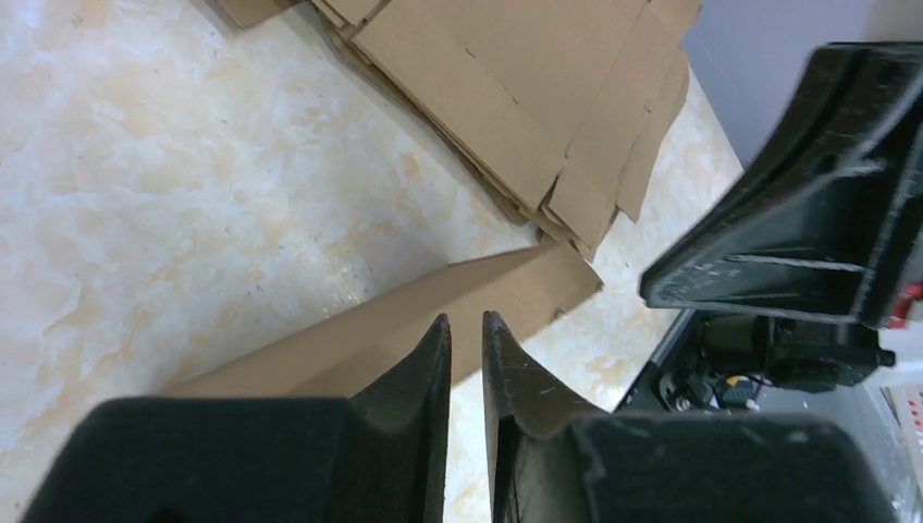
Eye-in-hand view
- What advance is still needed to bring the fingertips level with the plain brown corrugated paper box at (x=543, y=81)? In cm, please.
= 29.1
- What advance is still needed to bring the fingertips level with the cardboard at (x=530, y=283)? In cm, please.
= 5.1
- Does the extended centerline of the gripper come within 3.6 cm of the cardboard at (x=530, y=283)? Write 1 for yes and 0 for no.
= 0
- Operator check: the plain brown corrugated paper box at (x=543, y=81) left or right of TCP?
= right
